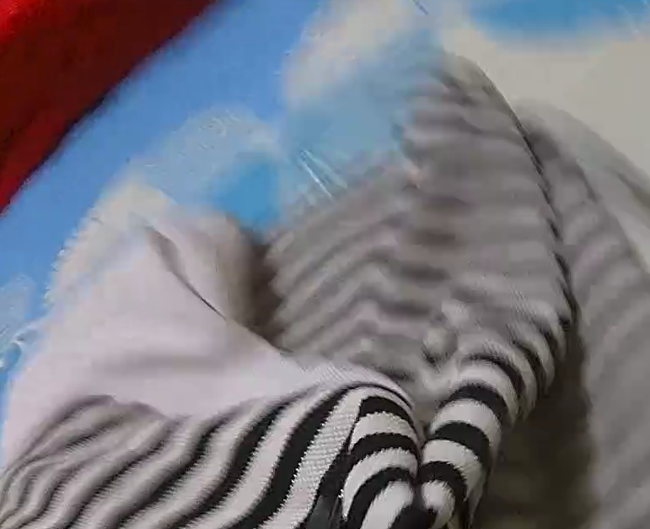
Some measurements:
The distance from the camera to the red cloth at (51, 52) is 808 millimeters.
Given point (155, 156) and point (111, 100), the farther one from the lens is point (111, 100).
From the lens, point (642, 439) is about 173 millimeters away.
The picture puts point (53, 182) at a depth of 830 millimeters.
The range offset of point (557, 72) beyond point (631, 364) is 140 millimeters.
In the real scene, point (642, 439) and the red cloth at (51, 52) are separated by 881 millimeters, point to point.
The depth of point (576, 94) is 310 millimeters.
